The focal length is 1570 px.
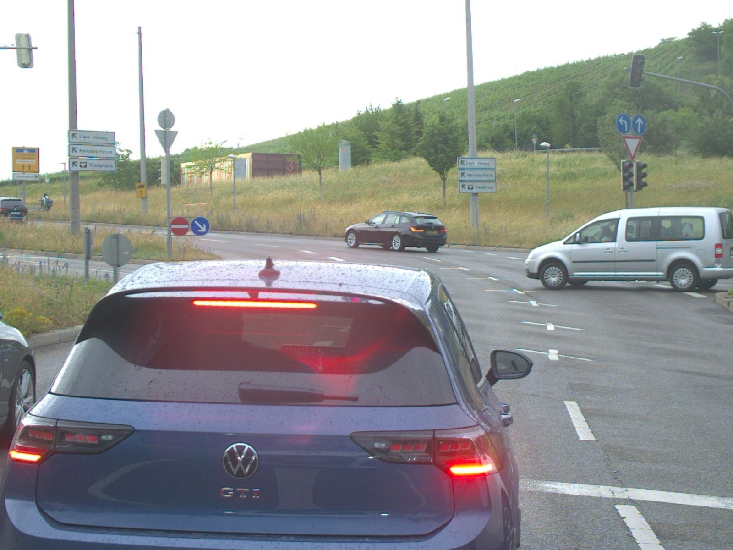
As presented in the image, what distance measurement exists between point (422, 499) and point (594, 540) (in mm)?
3956

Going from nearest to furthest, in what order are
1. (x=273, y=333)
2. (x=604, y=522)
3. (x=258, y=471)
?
(x=258, y=471) < (x=273, y=333) < (x=604, y=522)

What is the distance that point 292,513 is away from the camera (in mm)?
4665

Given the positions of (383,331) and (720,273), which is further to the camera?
(720,273)

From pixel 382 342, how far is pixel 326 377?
0.26 metres

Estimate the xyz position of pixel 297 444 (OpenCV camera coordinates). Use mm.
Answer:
(-206, 500, 4660)

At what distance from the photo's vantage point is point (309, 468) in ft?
15.3

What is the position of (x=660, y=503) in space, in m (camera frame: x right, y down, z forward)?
(1.81, 1.40, 9.68)

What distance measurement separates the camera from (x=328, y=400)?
15.6 feet

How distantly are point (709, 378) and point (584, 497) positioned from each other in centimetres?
884

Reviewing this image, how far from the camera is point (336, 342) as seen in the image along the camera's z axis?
4967 millimetres

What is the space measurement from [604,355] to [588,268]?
1474cm

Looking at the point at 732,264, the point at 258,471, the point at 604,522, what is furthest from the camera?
the point at 732,264

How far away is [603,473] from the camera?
435 inches

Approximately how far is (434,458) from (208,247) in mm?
48882

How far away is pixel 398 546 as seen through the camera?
4.69 metres

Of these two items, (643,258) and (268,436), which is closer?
(268,436)

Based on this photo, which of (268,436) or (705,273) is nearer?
(268,436)

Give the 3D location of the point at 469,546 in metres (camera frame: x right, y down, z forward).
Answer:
(0.31, 0.80, 4.70)

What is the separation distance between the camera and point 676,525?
895cm

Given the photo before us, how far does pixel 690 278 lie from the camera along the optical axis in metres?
34.1

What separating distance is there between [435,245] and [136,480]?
173 feet

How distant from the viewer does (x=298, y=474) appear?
4.67 m
